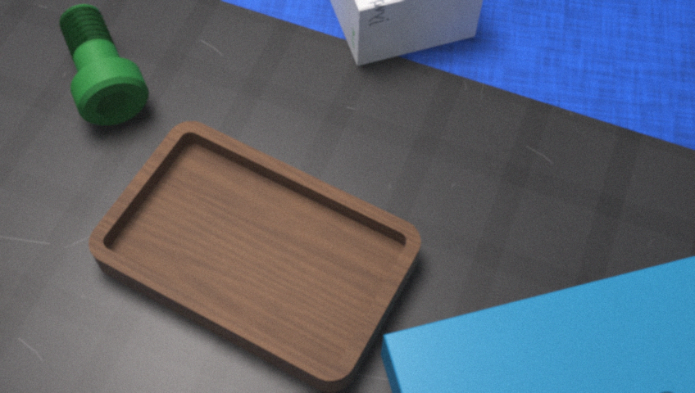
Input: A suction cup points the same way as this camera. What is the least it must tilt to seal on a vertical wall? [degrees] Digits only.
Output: 61
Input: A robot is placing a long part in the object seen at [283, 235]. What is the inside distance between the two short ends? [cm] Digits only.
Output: 10.6
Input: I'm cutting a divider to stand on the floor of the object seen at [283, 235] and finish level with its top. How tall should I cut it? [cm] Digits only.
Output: 0.9
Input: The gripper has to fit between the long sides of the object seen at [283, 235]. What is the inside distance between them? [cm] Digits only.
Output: 6.2
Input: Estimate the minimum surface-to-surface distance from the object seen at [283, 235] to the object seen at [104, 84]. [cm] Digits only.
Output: 2.1
